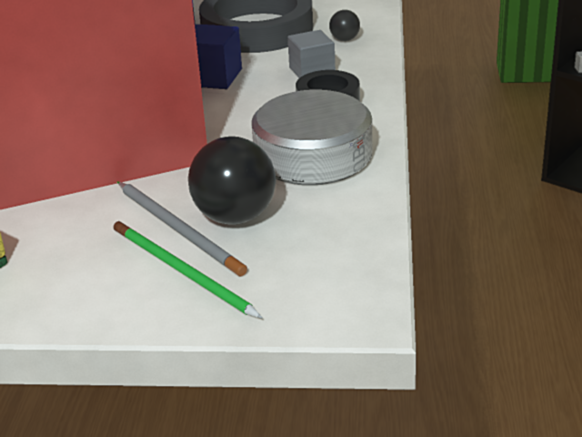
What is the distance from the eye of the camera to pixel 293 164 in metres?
0.70

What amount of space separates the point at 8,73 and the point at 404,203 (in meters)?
0.27

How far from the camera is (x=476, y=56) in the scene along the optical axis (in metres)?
2.88

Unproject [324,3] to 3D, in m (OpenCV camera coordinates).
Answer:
(0.032, -0.206, 0.992)

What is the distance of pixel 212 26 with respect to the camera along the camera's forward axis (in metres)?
0.85

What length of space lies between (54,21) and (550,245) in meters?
1.61

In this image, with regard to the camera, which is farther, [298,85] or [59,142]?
[298,85]

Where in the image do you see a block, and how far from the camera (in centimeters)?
(218,55), 82.8 centimeters

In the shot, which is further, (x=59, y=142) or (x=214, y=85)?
(x=214, y=85)

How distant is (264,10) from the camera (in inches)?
38.40

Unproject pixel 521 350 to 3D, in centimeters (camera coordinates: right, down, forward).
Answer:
(41.0, 23.6, 184.2)

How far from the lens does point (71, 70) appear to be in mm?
674

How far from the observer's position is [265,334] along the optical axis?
0.58m

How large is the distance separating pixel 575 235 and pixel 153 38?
160.8cm

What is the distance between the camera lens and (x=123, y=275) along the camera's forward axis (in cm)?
63.5

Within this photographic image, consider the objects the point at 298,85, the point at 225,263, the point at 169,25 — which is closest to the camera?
the point at 225,263

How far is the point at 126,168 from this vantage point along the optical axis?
72.5cm

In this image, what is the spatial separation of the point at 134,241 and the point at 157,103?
0.11 metres
